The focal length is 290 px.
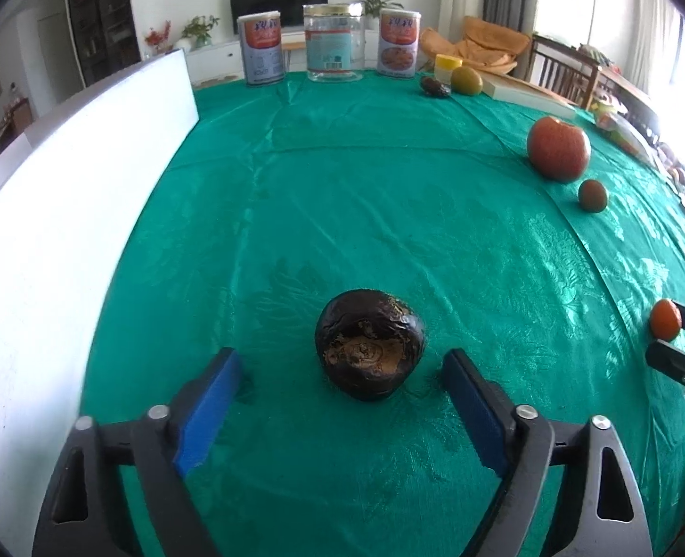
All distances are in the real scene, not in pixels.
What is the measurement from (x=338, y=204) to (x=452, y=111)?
0.789ft

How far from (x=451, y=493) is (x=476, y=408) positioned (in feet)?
0.136

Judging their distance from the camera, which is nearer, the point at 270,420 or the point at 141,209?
the point at 270,420

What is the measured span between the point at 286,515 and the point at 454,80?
1.662 ft

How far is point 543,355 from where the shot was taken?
4.67 inches

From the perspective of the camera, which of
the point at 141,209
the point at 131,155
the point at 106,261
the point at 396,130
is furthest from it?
the point at 396,130

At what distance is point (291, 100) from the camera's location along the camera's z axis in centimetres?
30.9

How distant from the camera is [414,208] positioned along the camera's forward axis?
0.593 ft

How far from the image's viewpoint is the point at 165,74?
0.190 meters

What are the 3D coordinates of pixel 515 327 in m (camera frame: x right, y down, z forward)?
(0.089, 0.026, 0.129)

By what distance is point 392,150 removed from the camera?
0.226 meters

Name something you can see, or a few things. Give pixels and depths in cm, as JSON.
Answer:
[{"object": "dark fruit", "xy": [370, 344], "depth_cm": 10.0}]

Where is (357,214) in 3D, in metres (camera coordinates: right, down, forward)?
(0.009, -0.040, 0.177)

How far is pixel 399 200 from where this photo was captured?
0.609ft

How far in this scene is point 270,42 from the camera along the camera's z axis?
31.3cm

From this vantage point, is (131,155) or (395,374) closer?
(395,374)

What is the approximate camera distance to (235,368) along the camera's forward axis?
0.358 ft

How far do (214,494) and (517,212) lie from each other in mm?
246
